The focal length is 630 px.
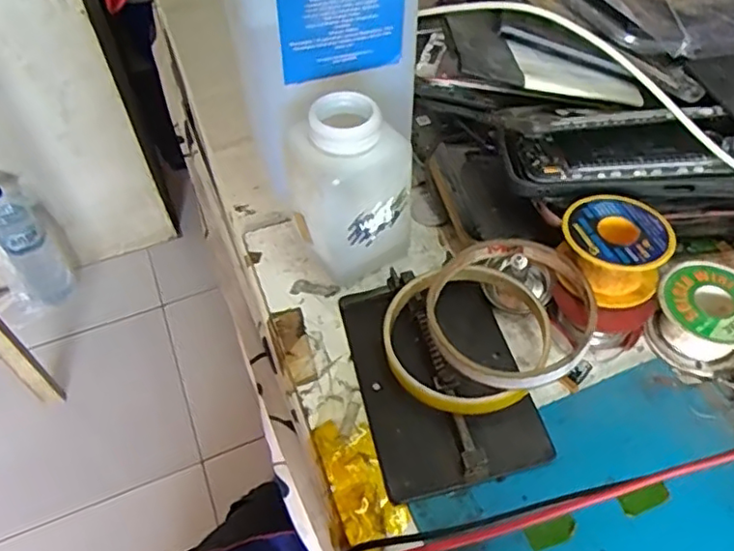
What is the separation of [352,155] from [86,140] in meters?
1.246

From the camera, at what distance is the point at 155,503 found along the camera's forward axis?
123.9 centimetres

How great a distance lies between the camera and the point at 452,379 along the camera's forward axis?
0.972 ft

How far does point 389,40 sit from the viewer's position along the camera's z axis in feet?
1.105

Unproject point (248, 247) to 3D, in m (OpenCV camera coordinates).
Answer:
(-0.070, -0.016, 0.377)

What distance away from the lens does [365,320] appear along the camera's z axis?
1.103ft

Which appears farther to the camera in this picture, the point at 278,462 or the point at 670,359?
the point at 278,462

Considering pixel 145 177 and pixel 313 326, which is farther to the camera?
pixel 145 177

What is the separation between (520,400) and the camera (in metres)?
0.294

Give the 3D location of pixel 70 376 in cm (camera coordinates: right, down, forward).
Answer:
(-69.1, 23.6, 151.2)

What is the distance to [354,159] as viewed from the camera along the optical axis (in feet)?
0.979

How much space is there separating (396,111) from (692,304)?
0.198 m

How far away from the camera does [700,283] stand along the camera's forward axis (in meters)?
0.312

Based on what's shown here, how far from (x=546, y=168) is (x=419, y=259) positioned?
0.296ft

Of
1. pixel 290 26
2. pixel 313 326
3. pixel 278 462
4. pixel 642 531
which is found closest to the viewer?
pixel 642 531

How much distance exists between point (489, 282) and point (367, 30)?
0.148 m

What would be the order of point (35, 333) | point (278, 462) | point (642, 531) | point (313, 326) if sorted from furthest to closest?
point (35, 333), point (278, 462), point (313, 326), point (642, 531)

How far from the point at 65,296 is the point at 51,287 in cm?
3.6

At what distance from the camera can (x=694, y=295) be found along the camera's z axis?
30.9 centimetres

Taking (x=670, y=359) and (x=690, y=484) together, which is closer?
(x=690, y=484)

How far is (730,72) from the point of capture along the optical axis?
341 mm

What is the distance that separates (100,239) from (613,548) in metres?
1.570

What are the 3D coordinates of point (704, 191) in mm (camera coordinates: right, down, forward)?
(186, -46, 333)
